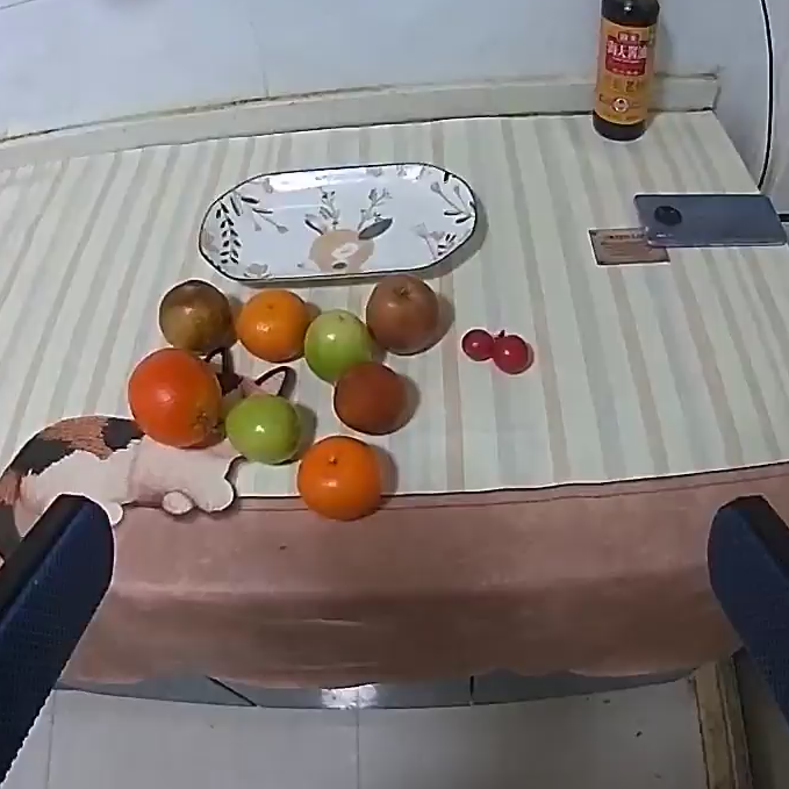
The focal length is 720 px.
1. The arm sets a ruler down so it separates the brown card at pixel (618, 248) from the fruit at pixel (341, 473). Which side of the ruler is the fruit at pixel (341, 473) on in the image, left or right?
Left.
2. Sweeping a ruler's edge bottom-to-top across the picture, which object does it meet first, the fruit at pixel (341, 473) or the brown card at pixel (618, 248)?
The fruit.
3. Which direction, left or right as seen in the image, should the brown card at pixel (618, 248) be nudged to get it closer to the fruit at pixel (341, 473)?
Left.
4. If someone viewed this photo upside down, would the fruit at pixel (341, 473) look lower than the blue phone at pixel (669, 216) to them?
No.
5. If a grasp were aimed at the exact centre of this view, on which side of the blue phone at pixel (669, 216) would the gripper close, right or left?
Left.
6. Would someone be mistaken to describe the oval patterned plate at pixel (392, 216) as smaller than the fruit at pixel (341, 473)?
Yes.
